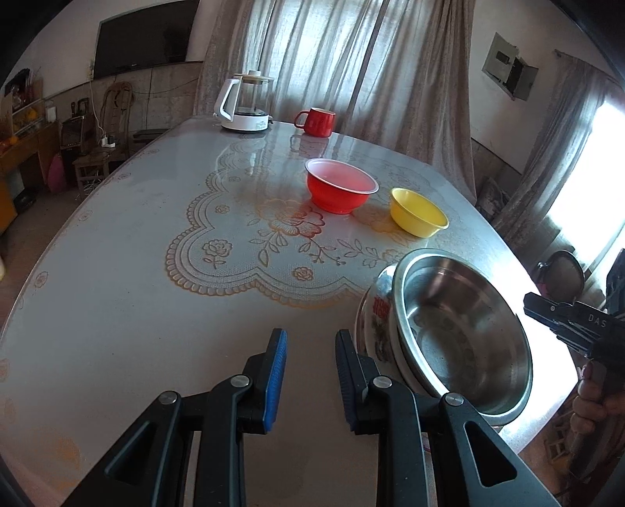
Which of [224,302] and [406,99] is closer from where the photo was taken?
[224,302]

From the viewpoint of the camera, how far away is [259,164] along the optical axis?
0.409 metres

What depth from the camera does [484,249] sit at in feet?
1.456

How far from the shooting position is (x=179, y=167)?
34.5 centimetres

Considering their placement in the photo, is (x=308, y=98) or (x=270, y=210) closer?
(x=270, y=210)

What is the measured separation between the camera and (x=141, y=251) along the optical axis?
0.686ft

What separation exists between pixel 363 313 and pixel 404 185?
1.569 feet

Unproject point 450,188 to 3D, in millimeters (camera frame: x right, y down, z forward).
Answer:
(500, -302, 716)

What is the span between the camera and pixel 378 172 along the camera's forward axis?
21.71 inches

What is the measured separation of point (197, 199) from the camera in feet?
0.956

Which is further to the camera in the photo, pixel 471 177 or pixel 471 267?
pixel 471 177

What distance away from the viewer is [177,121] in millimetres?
1452

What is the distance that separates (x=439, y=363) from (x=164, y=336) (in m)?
0.247

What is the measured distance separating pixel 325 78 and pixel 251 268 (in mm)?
1794

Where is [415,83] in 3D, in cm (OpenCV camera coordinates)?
(78.0, -141.6, 124.7)

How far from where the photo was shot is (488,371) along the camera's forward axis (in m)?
0.181

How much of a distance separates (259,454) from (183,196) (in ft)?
1.040

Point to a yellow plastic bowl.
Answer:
(418, 213)
